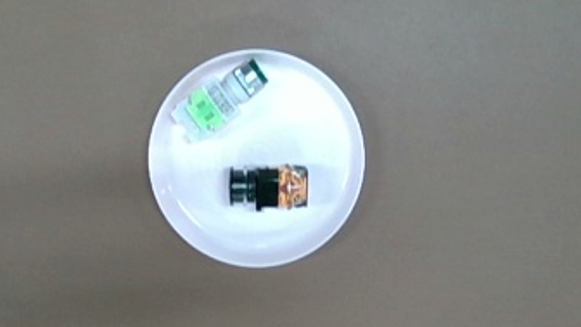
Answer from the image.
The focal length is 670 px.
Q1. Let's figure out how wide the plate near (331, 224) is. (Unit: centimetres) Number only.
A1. 18.6

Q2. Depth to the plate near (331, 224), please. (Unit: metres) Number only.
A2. 0.587

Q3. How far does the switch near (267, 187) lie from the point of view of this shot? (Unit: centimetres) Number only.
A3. 57.1

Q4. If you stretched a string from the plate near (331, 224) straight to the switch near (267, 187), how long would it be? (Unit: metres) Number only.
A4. 0.066

